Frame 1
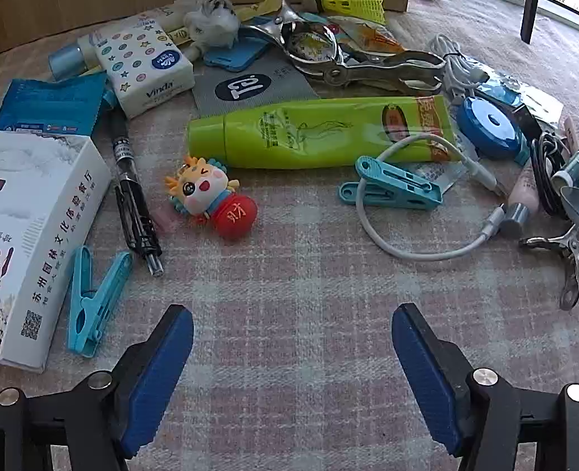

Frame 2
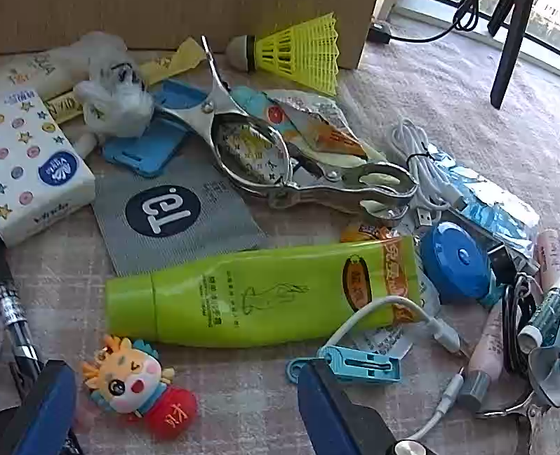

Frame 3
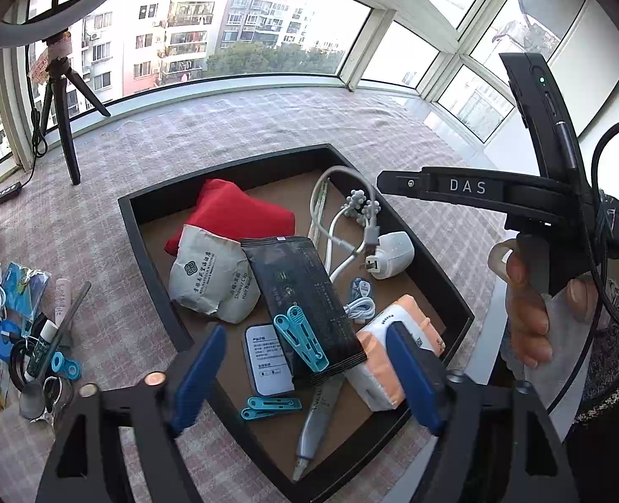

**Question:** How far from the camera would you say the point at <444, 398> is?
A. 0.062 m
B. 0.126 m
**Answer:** A

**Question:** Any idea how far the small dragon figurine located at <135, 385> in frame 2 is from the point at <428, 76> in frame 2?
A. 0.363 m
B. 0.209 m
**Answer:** A

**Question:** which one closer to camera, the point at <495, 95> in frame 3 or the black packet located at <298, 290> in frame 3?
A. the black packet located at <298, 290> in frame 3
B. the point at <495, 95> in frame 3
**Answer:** A

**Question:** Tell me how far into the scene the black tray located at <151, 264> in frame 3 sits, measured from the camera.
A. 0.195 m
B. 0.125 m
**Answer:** A

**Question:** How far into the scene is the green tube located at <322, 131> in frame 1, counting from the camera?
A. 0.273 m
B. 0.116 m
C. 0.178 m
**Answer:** C

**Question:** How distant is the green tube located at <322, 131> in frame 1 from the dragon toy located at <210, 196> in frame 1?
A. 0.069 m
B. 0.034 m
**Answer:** A

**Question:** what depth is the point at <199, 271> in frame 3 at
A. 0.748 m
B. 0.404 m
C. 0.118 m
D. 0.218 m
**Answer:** D

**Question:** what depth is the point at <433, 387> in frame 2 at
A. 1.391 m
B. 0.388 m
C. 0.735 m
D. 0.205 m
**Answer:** D

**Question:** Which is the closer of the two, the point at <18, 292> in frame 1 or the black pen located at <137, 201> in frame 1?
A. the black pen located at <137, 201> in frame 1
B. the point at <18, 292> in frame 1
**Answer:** B

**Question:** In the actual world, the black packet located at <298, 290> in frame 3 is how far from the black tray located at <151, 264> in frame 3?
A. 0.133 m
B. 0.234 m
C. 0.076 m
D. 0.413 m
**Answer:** A

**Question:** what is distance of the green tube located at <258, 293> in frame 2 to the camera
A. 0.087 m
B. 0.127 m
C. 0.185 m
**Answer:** C

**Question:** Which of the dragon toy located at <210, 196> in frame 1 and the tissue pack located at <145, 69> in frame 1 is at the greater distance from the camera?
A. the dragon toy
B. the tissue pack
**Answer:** B

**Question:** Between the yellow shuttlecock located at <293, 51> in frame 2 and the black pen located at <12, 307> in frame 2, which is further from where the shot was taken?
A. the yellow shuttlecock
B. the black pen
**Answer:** A

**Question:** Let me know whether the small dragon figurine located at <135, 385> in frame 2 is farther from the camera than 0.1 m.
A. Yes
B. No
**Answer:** A

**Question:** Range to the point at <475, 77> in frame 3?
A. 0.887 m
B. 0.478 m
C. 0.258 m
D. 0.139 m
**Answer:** A

